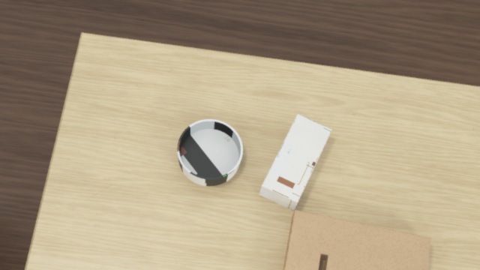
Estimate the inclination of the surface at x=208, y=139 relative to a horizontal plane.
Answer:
0°.
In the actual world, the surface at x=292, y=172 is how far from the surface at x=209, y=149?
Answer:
7.9 cm.
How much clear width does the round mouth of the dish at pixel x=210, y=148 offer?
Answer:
5.4 cm.
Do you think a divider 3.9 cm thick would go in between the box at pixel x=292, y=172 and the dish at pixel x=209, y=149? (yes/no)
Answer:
No.
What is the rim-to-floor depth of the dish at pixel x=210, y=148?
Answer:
1.5 cm.
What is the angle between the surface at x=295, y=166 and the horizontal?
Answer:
0°.
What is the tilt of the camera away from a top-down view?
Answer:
25°.
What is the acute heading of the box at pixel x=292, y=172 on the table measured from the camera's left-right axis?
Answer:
65°.
